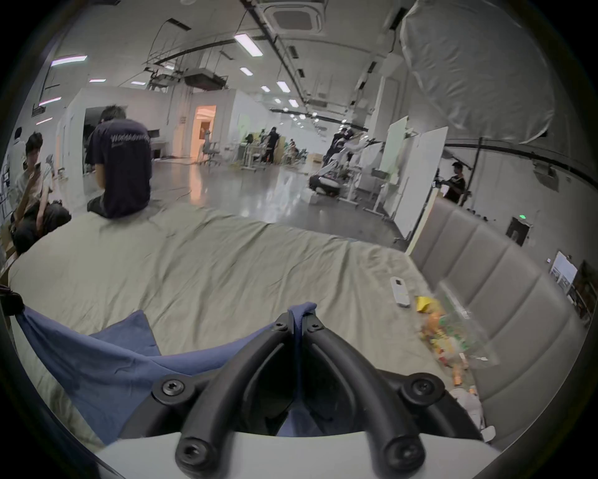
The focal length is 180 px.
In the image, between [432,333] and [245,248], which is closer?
[432,333]

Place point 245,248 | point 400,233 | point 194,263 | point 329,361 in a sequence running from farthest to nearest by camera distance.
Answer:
point 400,233 → point 245,248 → point 194,263 → point 329,361

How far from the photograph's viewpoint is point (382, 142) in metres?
4.320

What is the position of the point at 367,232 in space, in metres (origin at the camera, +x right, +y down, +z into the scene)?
(0.983, -0.108, 2.426)

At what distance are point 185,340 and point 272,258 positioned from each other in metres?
0.384

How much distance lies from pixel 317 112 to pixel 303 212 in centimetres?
557.0

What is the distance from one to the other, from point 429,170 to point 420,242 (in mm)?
1930

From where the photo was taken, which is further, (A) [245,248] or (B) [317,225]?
(B) [317,225]

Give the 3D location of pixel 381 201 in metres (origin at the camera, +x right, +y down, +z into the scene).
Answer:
(1.986, -0.917, 3.916)

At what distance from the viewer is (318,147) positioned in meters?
6.026

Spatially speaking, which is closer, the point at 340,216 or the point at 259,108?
the point at 340,216

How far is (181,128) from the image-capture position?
16.715ft

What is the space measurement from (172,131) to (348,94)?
22.728ft

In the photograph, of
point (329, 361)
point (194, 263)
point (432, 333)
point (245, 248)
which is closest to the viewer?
point (329, 361)

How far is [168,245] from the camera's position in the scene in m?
0.523

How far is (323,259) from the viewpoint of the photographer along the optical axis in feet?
2.189

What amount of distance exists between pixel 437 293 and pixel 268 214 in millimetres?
2154

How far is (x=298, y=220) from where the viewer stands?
7.574ft

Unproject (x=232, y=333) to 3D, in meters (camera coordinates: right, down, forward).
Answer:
(-0.145, 0.204, 0.333)

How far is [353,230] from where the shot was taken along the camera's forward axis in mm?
2360

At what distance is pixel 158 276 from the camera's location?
399 mm

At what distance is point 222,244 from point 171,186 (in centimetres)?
318.9

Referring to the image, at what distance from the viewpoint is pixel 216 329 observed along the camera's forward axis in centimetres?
33.1
